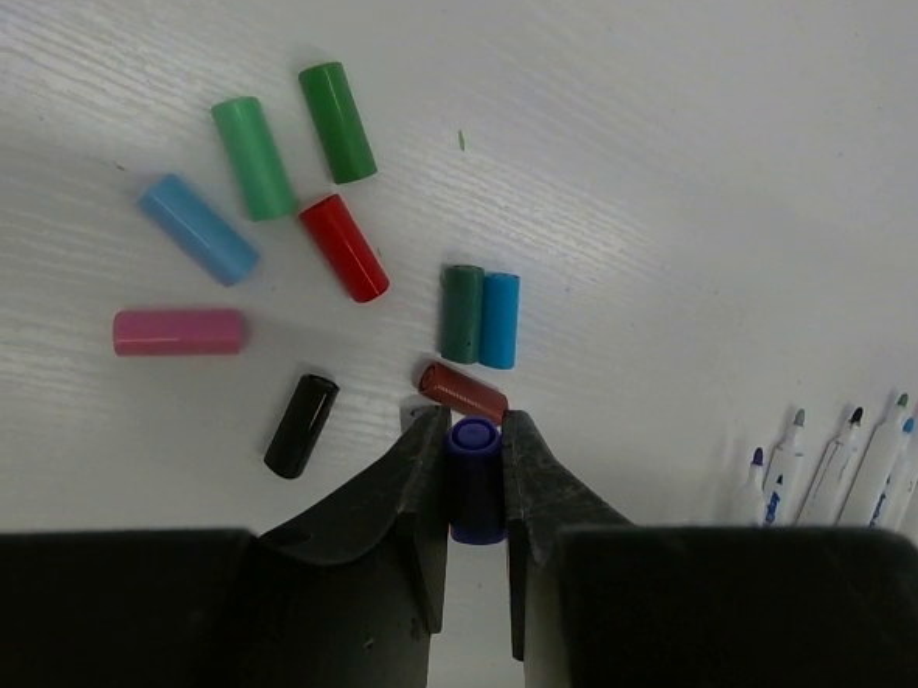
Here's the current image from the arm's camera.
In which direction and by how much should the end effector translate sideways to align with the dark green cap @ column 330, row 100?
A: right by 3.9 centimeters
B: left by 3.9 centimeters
B: left by 3.9 centimeters

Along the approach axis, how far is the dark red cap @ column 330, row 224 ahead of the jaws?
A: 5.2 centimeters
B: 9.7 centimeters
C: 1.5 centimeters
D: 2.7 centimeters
A: 5.2 centimeters

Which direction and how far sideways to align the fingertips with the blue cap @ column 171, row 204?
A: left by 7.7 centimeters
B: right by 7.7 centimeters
A: left by 7.7 centimeters

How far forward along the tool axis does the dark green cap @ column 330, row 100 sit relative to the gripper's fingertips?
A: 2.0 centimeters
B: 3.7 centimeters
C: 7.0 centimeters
C: 7.0 centimeters

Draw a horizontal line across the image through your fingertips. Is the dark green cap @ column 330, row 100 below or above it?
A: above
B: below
A: above

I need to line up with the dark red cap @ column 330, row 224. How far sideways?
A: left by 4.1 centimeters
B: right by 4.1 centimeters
A: left by 4.1 centimeters

